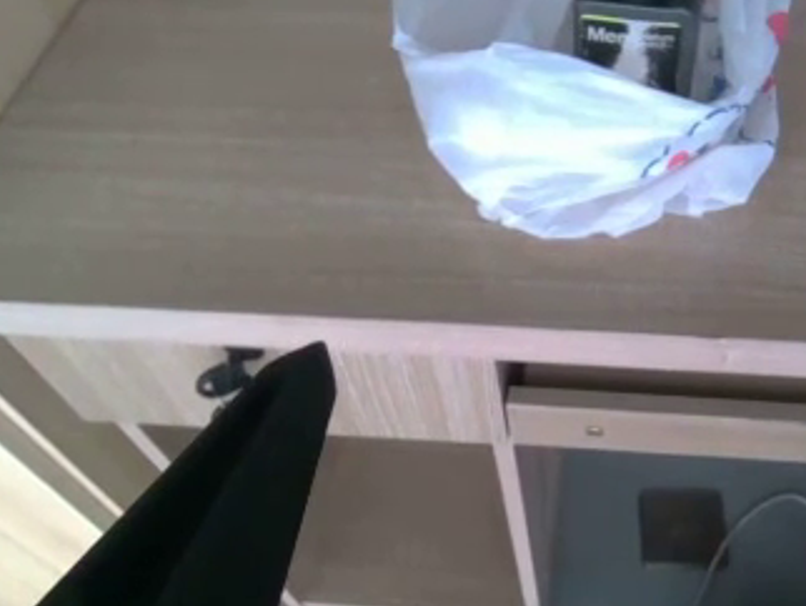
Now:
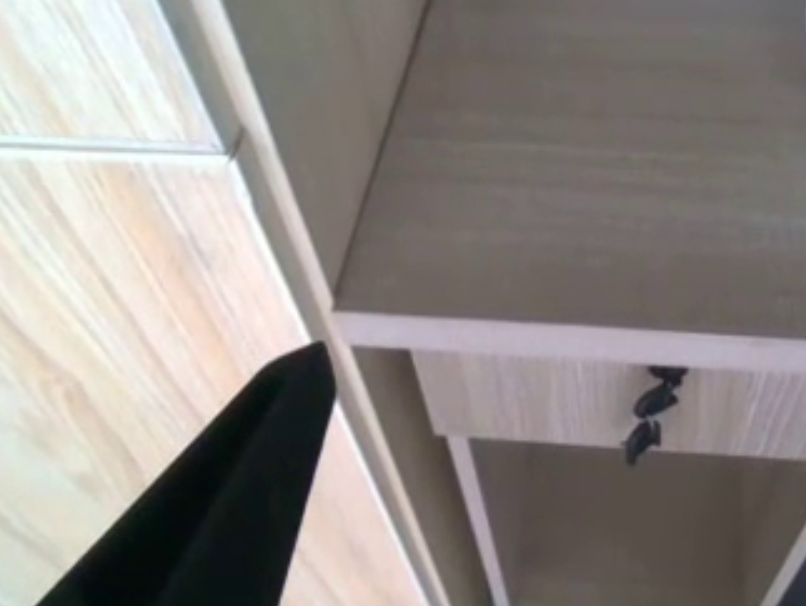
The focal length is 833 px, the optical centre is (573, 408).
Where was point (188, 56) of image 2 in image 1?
out of view
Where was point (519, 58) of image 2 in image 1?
[153, 51]
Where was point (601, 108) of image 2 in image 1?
[213, 98]
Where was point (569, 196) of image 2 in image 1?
[149, 183]
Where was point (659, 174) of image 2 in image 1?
[245, 159]
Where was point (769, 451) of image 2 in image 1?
[397, 431]
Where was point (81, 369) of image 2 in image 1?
out of view
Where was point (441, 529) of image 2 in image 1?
hidden
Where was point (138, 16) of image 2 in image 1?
out of view
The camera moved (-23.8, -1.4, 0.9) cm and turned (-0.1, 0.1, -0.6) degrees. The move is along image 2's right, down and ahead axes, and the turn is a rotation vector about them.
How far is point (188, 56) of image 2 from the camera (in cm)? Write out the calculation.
Same point in image 1: out of view, so can't triangulate
Depth by eye ≈ 28.0 cm
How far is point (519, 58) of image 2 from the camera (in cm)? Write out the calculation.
Same point in image 1: (153, 51)
Lens distortion: small
With the camera's turn undone = (153, 51) rotated by (0.1, -0.1, 0.6) degrees = (155, 45)
Disparity in x = 155 − 519 = -364 px
Pixels from centre = 155 − 573 = -418 px
Depth = (focal length × move right − pixels from centre × move ahead) / disparity = (833 × (-23.8) − (-418) × 0.9) / (-364) = (-19825.4 − (-376.2)) / (-364) = -19449.2 / (-364) = 53.4 cm
